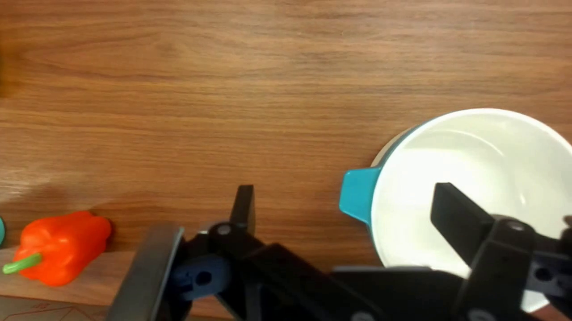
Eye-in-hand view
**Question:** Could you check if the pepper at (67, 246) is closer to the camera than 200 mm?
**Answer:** Nope.

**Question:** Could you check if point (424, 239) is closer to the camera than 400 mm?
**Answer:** Yep.

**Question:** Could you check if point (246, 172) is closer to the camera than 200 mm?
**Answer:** Nope.

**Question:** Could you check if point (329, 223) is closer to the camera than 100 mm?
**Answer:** Nope.

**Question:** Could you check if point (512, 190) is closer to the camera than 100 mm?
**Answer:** Nope.

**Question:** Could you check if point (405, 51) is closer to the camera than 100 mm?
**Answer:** Nope.

